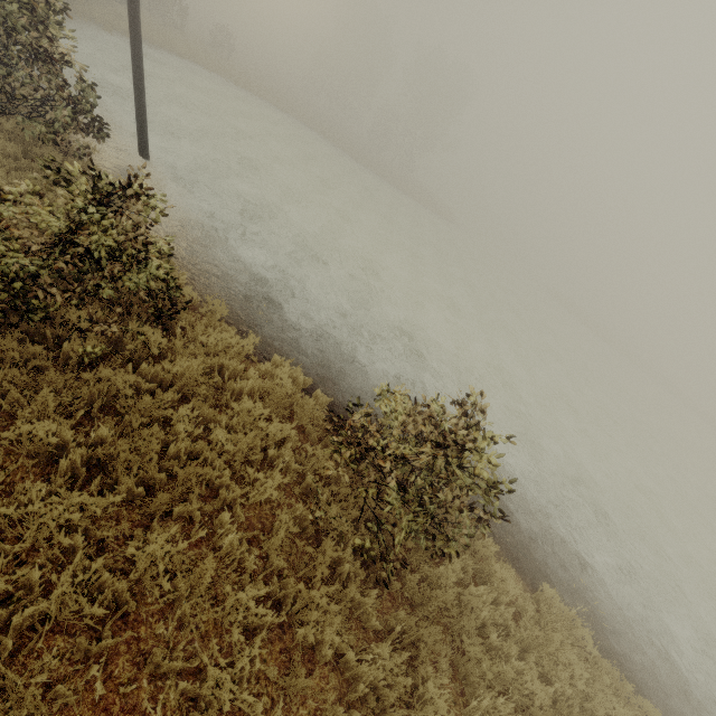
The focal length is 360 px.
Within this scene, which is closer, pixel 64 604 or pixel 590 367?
pixel 64 604

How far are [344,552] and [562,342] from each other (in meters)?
31.8

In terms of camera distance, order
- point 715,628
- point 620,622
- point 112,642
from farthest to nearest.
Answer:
point 715,628, point 620,622, point 112,642

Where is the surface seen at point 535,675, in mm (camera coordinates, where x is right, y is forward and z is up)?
(2397, 4840, -4288)

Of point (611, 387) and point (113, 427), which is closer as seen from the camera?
point (113, 427)

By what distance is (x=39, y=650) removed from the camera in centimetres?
293

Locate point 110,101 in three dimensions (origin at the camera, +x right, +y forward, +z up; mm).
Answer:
(-8468, 12234, 8774)

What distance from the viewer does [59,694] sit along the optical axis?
276cm

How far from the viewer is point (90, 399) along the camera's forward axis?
14.6ft

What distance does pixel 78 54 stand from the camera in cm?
1384

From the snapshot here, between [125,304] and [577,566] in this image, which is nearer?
[125,304]

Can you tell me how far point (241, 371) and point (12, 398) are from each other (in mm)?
2876

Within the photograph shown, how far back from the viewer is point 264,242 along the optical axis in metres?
11.2

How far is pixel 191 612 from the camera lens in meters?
3.50

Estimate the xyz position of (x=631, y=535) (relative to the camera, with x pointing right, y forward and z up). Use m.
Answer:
(8.45, 11.05, -5.48)

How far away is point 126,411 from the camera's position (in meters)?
4.59

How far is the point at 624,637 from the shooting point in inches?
283

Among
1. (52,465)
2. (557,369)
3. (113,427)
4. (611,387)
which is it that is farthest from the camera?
(611,387)
